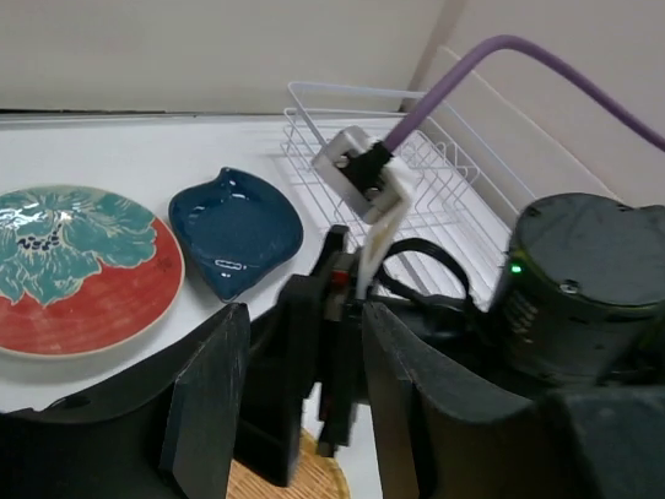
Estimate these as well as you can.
what is distance of the spot at [595, 459] to the camera
(in cm)
3.1 centimeters

Is the spot at [633, 142] in excess of 170 centimeters from the lens? Answer yes or no.
no

From the camera, how far is the spot at [179, 55] in cm?
67.9 centimeters

Between the spot at [293, 199] and the spot at [187, 206], which is at greater depth?
the spot at [293, 199]

the depth at the spot at [156, 41] in cm?
64.4 centimeters

distance camera the spot at [272, 171]
(in cm)
71.4 centimeters

